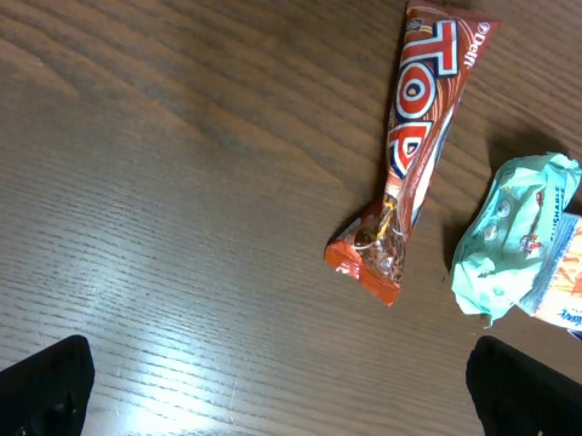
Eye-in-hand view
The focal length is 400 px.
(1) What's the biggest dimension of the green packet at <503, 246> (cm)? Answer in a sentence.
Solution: The true length of the green packet at <503, 246>, not its pixel size, is 11.0 centimetres.
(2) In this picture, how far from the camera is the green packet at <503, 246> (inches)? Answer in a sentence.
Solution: From the lens, the green packet at <503, 246> is about 9.5 inches away.
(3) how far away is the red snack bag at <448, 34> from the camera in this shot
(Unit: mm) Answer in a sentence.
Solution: The red snack bag at <448, 34> lies at roughly 209 millimetres from the camera.
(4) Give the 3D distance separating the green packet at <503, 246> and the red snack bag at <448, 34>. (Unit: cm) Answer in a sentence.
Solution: Taking depth into account, the green packet at <503, 246> and the red snack bag at <448, 34> are 12.9 centimetres apart.
